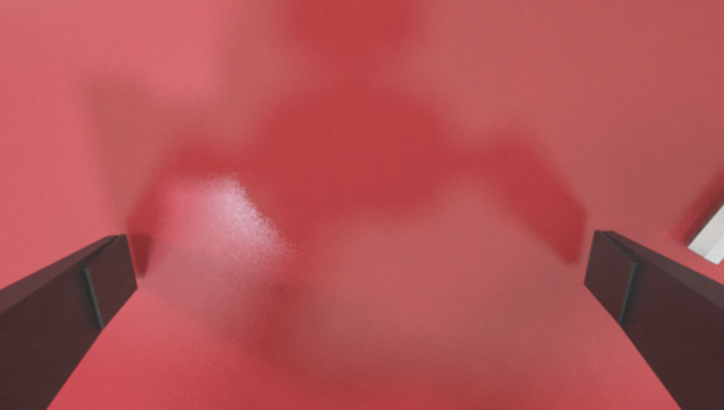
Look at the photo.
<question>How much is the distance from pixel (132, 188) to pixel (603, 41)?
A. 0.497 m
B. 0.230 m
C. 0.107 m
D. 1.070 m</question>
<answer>C</answer>
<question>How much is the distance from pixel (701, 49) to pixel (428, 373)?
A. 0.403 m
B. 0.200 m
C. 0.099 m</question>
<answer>C</answer>
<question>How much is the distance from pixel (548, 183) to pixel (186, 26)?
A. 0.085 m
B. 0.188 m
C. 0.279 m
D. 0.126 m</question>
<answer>A</answer>
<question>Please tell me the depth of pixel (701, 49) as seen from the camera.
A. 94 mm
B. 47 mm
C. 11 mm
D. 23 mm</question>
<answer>A</answer>
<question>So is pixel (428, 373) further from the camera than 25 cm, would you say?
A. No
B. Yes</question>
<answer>A</answer>
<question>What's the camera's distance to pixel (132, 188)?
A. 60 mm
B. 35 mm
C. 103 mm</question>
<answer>C</answer>
